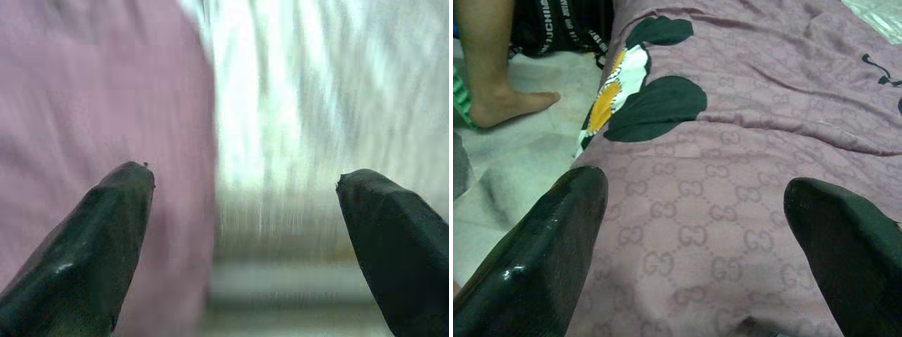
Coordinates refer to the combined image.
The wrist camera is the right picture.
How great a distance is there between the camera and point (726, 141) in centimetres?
22.2

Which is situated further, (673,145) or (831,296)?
(673,145)

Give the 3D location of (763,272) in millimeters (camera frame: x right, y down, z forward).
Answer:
(42, 53, 142)

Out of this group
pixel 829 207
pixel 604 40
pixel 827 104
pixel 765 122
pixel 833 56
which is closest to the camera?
pixel 829 207

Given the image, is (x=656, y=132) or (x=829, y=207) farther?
(x=656, y=132)

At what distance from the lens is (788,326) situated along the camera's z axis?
0.451 ft

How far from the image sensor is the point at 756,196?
178mm

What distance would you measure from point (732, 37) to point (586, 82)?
69.9cm

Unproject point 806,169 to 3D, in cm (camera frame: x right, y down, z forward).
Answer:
(9.2, 0.2, 20.7)

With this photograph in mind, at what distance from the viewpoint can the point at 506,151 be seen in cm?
75.8

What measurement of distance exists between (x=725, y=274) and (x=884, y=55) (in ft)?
1.336

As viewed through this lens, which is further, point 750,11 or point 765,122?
point 750,11

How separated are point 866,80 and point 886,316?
359mm

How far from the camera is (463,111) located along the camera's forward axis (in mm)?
735

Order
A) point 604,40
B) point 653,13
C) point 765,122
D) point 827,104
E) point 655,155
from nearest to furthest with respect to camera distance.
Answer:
point 655,155 → point 765,122 → point 827,104 → point 653,13 → point 604,40

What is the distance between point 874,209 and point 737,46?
345 mm

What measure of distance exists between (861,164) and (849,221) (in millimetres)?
196

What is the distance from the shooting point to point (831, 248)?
7.6 cm

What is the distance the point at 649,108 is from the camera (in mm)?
268

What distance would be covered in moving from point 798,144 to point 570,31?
1.002 meters

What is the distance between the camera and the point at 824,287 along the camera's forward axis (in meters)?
0.081

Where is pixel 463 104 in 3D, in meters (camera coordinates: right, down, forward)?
(-0.553, -0.161, 0.726)

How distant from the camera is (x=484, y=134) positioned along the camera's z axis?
78.3 centimetres
